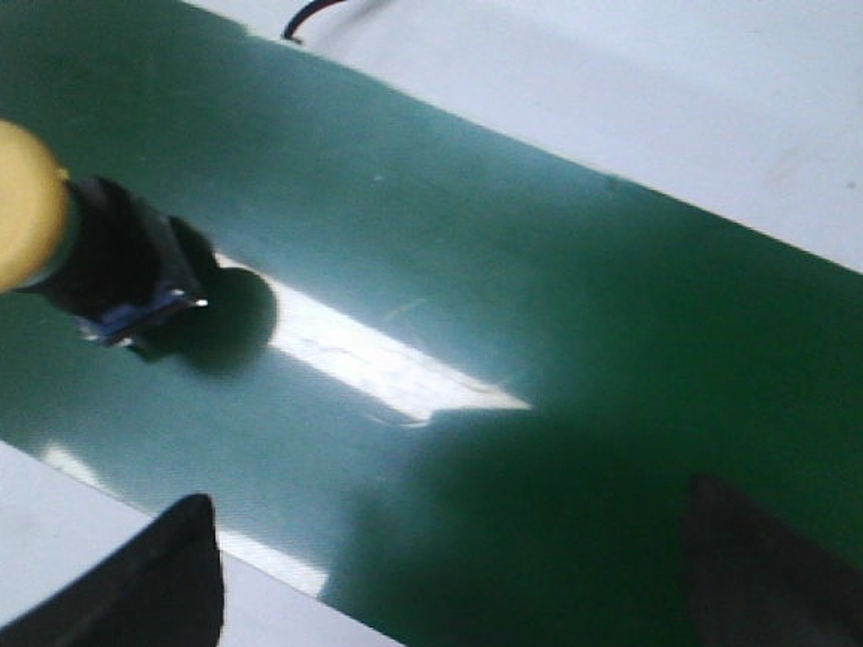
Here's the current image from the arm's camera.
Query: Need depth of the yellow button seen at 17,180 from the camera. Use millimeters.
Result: 117 millimeters.
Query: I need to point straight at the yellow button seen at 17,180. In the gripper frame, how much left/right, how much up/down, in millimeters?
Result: Left: 70 millimeters, then up: 54 millimeters.
